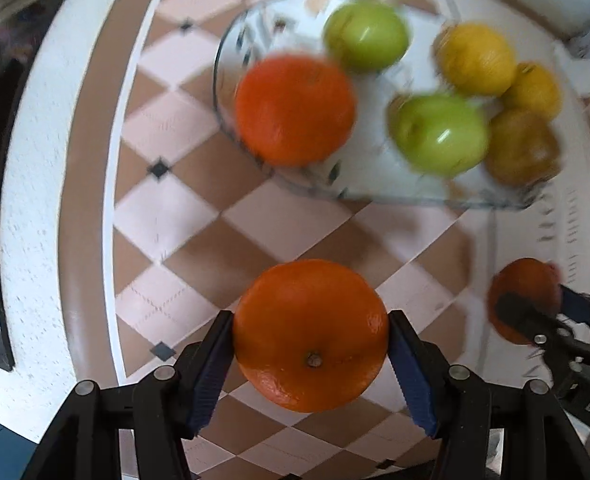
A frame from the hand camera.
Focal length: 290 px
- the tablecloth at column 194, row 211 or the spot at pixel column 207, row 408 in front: spot at pixel column 207, row 408
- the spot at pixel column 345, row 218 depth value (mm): 186
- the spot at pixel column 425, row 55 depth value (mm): 184
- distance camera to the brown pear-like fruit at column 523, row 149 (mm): 137
